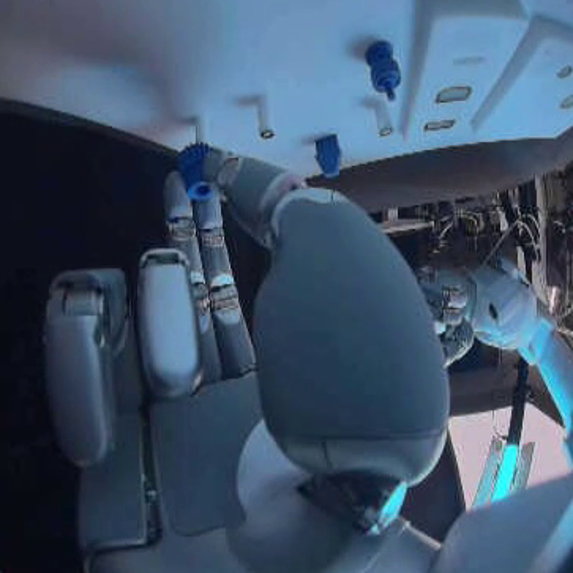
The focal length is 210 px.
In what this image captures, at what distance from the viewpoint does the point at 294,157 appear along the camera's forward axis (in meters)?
0.182

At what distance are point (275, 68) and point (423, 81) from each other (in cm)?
7.9

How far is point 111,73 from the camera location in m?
0.053

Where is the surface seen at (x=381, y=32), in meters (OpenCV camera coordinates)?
(0.045, -0.084, 0.060)

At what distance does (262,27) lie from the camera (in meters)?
0.057

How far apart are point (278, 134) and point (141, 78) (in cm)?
10.0

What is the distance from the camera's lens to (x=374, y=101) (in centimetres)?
11.0

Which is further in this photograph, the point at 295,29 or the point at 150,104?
the point at 150,104

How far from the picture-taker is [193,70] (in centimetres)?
7.0

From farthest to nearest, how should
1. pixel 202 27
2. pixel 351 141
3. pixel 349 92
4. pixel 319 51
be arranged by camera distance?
pixel 351 141, pixel 349 92, pixel 319 51, pixel 202 27

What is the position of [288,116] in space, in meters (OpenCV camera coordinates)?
(0.003, -0.088, 0.120)

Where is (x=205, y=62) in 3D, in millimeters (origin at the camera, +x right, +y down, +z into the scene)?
(-34, -79, 68)

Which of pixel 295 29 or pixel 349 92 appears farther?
pixel 349 92

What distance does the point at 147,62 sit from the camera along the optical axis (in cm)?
5.7

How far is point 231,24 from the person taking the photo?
0.053m

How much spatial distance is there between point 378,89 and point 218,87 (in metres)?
0.079

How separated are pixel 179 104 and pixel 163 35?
44mm

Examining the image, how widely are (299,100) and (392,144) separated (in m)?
0.111

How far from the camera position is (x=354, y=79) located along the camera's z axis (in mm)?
91

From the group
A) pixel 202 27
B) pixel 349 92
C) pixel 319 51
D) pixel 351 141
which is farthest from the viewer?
pixel 351 141

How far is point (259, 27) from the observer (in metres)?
0.057

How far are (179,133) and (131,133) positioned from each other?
0.033 meters

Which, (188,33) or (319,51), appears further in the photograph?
(319,51)
